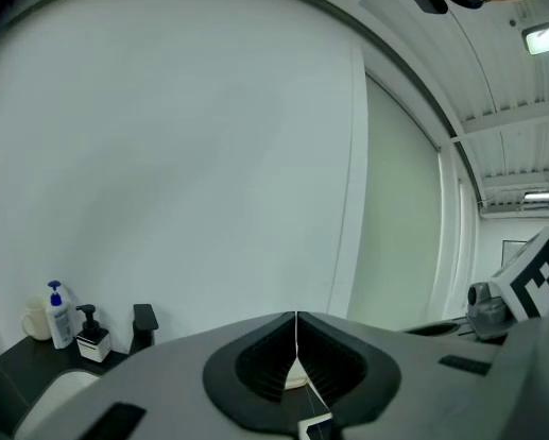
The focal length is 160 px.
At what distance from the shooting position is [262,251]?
16.21 inches

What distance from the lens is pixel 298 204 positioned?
1.478ft

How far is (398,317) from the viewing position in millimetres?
869

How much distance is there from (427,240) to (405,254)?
0.458m

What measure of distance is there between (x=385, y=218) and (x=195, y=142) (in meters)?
1.007

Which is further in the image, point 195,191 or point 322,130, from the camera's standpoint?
point 322,130

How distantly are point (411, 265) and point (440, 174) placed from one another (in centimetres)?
129.9

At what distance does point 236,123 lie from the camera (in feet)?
1.351

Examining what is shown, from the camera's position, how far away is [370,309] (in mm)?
755

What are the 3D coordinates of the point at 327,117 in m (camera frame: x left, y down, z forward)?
(-0.179, -0.371, 0.506)

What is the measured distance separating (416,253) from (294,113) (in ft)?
4.333

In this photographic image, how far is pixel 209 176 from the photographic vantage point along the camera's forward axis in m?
0.385

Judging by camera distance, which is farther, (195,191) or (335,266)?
(335,266)

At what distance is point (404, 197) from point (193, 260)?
128.0 centimetres

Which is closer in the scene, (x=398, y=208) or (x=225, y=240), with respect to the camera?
(x=225, y=240)

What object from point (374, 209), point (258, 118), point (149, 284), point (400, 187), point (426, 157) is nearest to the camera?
point (149, 284)

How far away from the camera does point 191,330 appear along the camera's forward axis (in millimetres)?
337

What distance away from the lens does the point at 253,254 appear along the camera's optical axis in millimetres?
404

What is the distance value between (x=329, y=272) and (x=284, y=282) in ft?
0.513

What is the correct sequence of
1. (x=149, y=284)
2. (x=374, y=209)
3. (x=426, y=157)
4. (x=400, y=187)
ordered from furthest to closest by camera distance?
(x=426, y=157) > (x=400, y=187) > (x=374, y=209) > (x=149, y=284)

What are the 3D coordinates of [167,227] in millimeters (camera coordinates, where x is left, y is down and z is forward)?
(251, 15, 346)

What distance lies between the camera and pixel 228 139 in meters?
0.403

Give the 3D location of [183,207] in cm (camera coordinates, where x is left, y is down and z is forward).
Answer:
(21.6, -3.1, 36.1)
